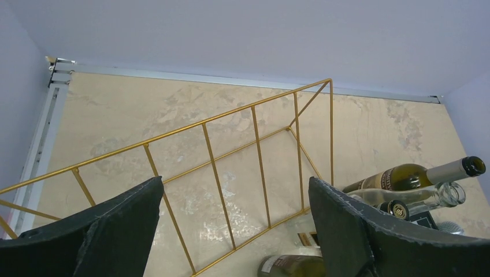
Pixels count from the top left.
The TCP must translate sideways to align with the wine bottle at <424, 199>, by 9.7 in right.
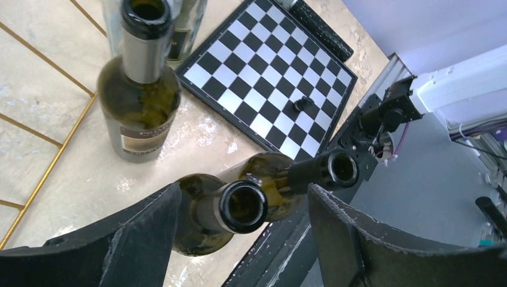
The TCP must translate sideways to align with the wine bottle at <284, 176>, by 1.2 in right.
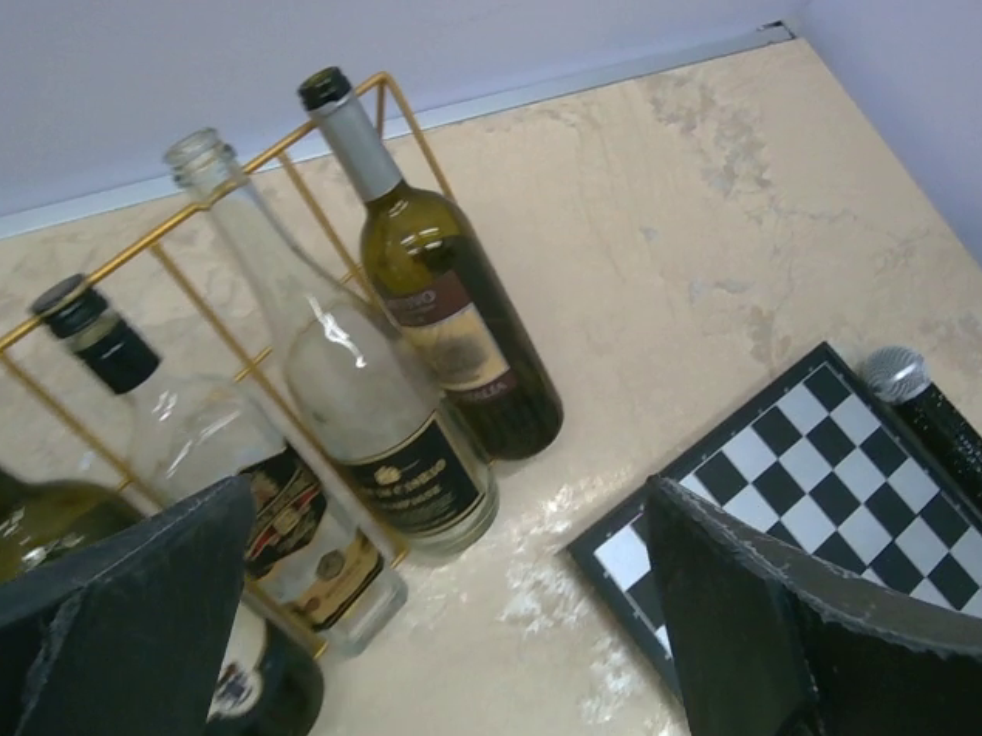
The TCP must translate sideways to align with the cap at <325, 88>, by 2.9 in left.
